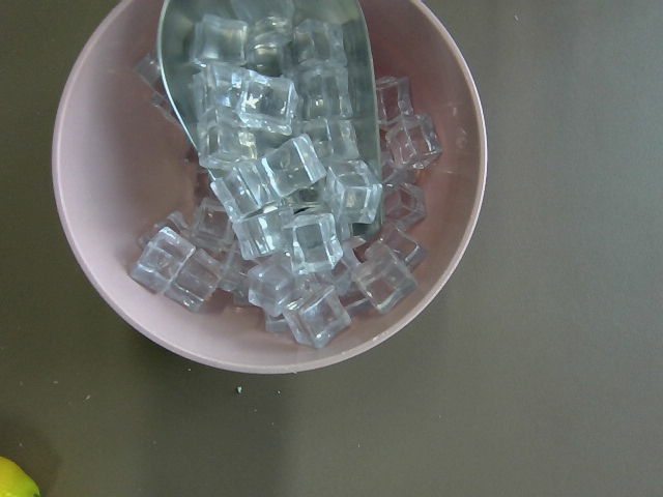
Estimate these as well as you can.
Which one is more distant from the lens: the surface at (431,139) or the surface at (284,117)?
Answer:
Of the surface at (431,139) and the surface at (284,117), the more distant from the viewpoint is the surface at (431,139).
What's the spatial distance between the surface at (431,139) and the surface at (443,34)?
Answer:
The straight-line distance between the surface at (431,139) and the surface at (443,34) is 0.056 meters.
what is the distance from camera to the surface at (52,377) minus the distance to the surface at (443,34)
Answer:
How much farther the surface at (52,377) is than the surface at (443,34) from the camera: 0.094 meters.
I need to know which of the surface at (517,22) and the surface at (76,86) is farther from the camera.
Answer:
Comparing the surface at (76,86) and the surface at (517,22), the more distant object is the surface at (517,22).
